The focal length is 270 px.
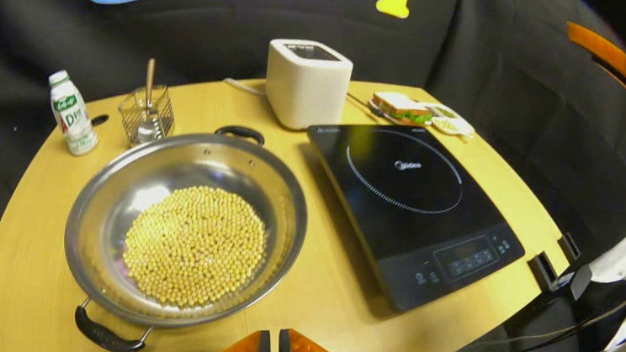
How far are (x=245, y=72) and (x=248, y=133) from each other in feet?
1.61

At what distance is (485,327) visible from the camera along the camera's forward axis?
26.1cm

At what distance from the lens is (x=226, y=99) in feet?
2.09

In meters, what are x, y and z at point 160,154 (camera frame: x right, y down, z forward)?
(-0.211, -0.041, 0.340)

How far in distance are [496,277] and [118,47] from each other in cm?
106.6

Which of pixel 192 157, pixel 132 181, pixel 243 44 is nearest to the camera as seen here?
pixel 132 181

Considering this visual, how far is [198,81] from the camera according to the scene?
0.78 meters

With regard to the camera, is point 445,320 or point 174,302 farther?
point 445,320

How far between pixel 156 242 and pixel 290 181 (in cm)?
19.0

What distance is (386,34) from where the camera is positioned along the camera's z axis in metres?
0.88

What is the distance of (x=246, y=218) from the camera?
0.34 metres

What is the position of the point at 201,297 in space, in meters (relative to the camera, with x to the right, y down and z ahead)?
(-0.118, 0.147, 0.248)

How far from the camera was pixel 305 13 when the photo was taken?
731 millimetres

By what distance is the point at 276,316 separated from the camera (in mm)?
252

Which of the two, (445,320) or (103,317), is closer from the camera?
(103,317)

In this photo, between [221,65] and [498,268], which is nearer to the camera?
[498,268]

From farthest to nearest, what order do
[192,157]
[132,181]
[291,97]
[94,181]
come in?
1. [291,97]
2. [192,157]
3. [132,181]
4. [94,181]

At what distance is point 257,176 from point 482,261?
1.075 feet

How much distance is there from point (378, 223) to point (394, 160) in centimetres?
14.6

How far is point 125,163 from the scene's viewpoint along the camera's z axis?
1.007ft

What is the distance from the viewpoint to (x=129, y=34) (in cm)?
54.6

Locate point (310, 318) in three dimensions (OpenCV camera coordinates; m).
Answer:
(0.001, 0.172, 0.255)

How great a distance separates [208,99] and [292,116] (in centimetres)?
26.2
